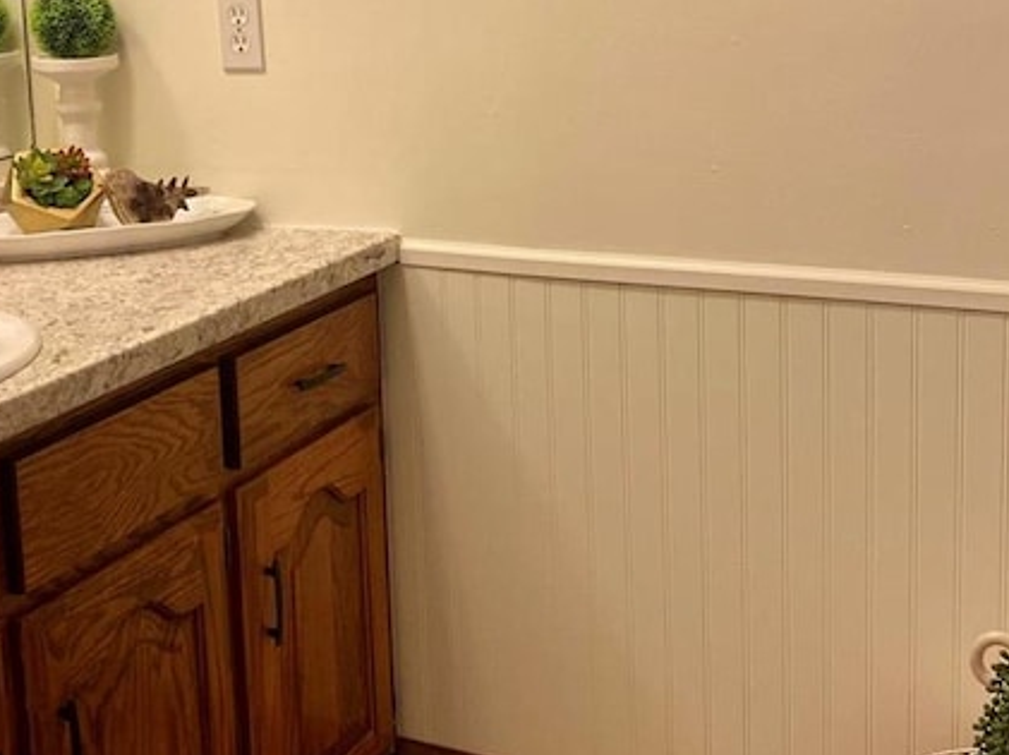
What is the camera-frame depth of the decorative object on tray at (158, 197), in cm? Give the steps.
Edge pixels: (105, 180), (201, 193)
Actual span across the line of sight ~ 12.9 cm
Span in the image = sqrt((201 - 105)**2 + (193 - 180)**2) = 97 px
Focal length ~ 1540 px
Depth = focal length * actual span / span in the image = 1540 * 12.9 / 97 = 204.8 cm
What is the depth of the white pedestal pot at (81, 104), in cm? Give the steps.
Edge pixels: (100, 56), (100, 170)
Actual span across the line of sight ~ 16.5 cm
Span in the image = 170 - 56 = 114 px
Depth = focal length * actual span / span in the image = 1540 * 16.5 / 114 = 222.9 cm
